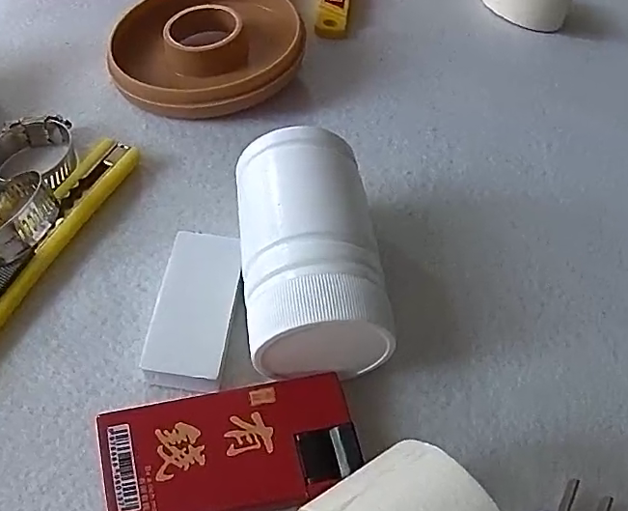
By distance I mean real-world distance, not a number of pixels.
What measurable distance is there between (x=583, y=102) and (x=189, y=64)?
19.1cm

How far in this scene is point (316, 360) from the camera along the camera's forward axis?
0.519 ft

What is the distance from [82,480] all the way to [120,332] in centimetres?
4.7

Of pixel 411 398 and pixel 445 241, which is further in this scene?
pixel 445 241

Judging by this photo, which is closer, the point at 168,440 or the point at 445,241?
the point at 168,440

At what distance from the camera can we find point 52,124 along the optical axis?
0.698 feet

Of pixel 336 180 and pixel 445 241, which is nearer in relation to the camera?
pixel 336 180

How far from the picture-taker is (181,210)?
20.5 cm

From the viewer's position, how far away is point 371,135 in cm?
23.7

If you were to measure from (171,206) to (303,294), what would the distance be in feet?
0.264

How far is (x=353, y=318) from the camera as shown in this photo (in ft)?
0.477

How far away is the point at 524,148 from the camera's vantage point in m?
0.246

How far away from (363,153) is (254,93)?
0.048 m

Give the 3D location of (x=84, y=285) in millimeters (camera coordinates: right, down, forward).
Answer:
(-74, 8, 182)

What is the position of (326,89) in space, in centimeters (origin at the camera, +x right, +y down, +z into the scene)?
(0.6, -7.3, 25.3)

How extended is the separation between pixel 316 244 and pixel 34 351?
0.092 m

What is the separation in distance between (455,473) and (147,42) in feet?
0.717

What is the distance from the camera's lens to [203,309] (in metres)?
0.170

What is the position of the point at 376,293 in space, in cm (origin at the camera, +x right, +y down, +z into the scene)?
(1.6, 0.9, 15.2)

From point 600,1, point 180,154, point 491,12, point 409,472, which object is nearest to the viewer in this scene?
point 409,472

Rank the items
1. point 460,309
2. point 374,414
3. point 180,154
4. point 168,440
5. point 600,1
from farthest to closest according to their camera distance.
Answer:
point 600,1 → point 180,154 → point 460,309 → point 374,414 → point 168,440

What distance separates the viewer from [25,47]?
0.862 feet

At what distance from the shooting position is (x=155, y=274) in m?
0.188
